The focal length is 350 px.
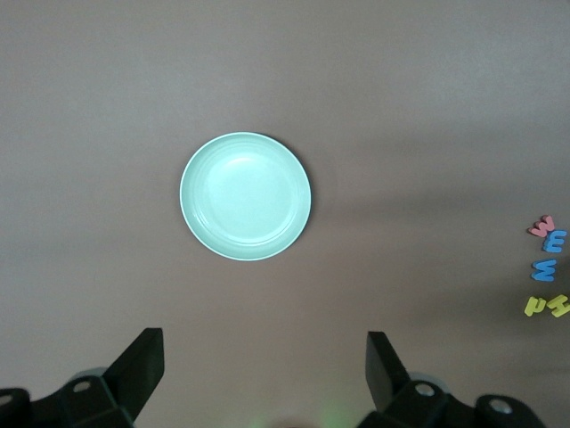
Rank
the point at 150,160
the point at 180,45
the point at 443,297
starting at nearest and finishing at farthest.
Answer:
1. the point at 180,45
2. the point at 150,160
3. the point at 443,297

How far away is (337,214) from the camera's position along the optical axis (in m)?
0.553

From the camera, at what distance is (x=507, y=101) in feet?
1.638

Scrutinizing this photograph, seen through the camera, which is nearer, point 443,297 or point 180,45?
point 180,45

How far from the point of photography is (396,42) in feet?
1.580

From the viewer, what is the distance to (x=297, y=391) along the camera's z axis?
653mm

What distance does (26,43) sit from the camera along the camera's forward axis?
0.496m

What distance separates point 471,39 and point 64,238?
70.2 cm

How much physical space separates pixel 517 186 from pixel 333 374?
0.450 metres

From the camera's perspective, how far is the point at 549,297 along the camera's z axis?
58.5 cm

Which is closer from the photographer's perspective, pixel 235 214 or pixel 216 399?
pixel 235 214

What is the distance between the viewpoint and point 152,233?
571 millimetres

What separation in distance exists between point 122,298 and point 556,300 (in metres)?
0.749

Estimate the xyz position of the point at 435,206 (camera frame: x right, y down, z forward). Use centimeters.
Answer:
(23.5, -1.8, 54.5)

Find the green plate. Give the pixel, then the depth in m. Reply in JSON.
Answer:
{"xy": [245, 196], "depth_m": 0.544}

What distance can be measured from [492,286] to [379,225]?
22.6 cm

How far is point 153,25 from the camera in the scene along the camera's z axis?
1.589 feet

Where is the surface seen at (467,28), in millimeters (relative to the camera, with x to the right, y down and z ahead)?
(249, -262, 475)
